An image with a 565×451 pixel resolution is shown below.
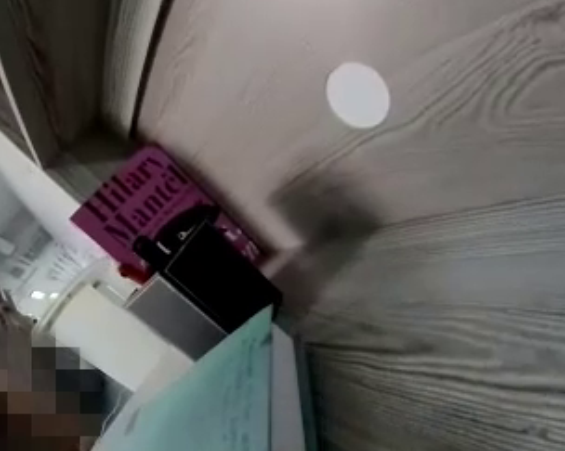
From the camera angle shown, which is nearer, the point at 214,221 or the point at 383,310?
the point at 383,310

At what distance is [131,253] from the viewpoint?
336mm

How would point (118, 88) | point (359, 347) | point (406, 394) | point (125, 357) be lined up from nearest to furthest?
point (406, 394) → point (359, 347) → point (118, 88) → point (125, 357)

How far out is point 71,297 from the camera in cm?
98.0

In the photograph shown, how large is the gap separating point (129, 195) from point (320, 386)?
0.33 meters

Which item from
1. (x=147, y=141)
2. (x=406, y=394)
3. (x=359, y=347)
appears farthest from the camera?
(x=147, y=141)

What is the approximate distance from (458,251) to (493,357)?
8.7cm

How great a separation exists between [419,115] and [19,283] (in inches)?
218.43

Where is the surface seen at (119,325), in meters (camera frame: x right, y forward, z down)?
(-0.732, 1.083, 0.411)

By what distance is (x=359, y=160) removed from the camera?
0.782 ft

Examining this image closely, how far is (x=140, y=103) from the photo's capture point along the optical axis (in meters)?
0.33

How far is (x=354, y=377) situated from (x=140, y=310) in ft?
0.61

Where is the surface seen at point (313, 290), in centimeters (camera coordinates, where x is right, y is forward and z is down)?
(2.9, 25.8, 5.9)

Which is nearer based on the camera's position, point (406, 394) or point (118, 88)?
point (406, 394)

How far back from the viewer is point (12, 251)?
3.31 metres

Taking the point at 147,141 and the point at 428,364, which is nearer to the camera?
the point at 428,364

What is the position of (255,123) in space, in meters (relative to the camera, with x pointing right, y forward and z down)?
(-0.024, 0.271, -0.095)

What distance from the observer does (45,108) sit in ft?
0.81

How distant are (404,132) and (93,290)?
1281 mm

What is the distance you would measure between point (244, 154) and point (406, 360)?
25.1cm

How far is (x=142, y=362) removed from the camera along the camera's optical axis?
109.2 cm

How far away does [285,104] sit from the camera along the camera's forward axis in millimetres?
241

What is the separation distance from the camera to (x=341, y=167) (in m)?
0.25
